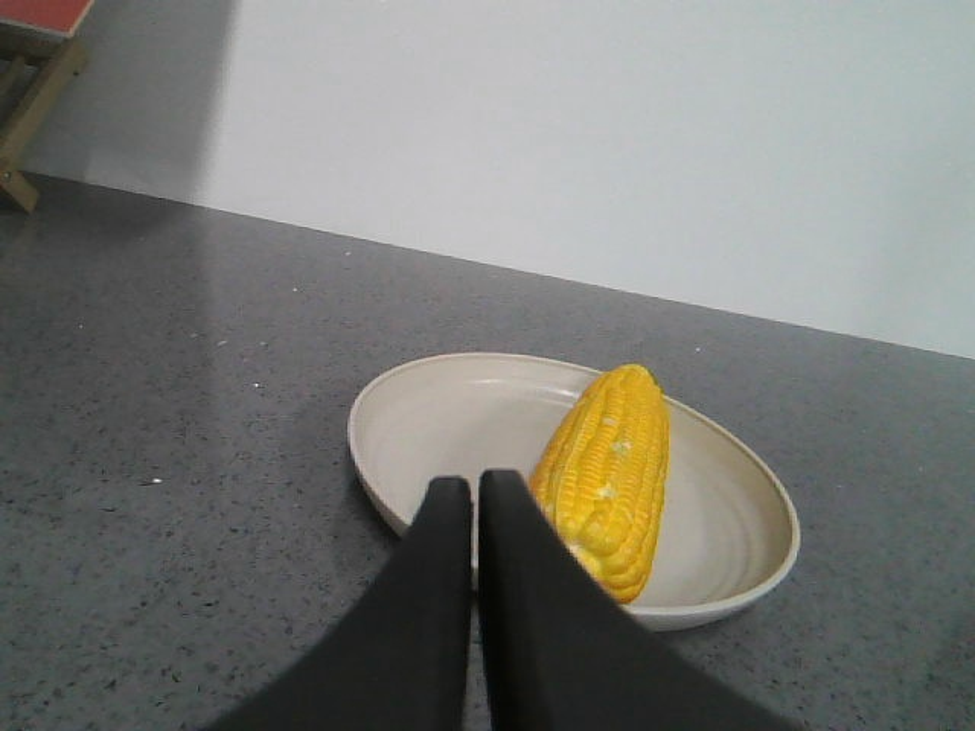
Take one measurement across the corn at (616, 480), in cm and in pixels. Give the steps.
Physical span ≈ 5.6 cm
Opposite edges: (535, 467), (663, 489)
Span in the image = √((663 - 535)² + (489 - 467)²) = 130 px
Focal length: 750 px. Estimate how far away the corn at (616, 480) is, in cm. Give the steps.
Depth = focal length · physical span / span in the image = 750 · 5.6 / 130 = 32.3 cm
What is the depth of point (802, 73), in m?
0.636
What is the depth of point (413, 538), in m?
0.094
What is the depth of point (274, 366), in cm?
43.7
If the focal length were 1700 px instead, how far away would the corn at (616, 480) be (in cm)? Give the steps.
Depth = focal length · physical span / span in the image = 1700 · 5.6 / 130 = 73.2 cm
